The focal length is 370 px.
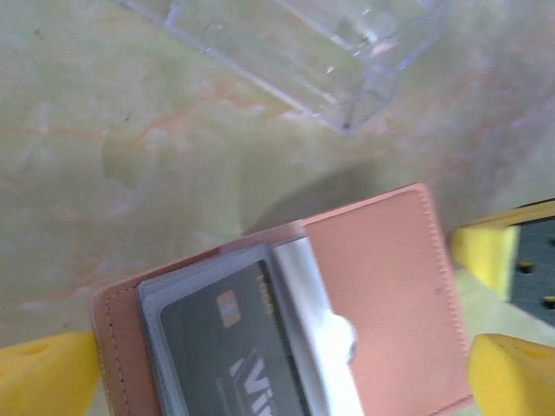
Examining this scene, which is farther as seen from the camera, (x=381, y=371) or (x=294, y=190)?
(x=294, y=190)

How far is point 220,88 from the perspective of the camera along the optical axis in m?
0.168

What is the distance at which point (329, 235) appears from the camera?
0.147 meters

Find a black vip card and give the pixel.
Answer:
(231, 373)

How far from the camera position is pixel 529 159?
259mm

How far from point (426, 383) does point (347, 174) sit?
101mm

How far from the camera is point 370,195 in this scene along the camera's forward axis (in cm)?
19.4

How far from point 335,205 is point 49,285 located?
0.410 ft

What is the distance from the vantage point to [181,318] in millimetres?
100

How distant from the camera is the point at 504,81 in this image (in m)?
0.261

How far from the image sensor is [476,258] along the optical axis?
183 millimetres

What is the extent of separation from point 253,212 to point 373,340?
0.073 metres

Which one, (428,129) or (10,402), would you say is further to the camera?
(428,129)

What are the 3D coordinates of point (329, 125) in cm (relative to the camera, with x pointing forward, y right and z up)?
(19.0, 2.6, 4.2)

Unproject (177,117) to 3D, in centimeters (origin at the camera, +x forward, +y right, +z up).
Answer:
(15.8, -4.2, 3.8)

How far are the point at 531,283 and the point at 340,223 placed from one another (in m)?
0.090

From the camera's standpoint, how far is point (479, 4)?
0.264m

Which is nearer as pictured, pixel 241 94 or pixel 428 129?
pixel 241 94
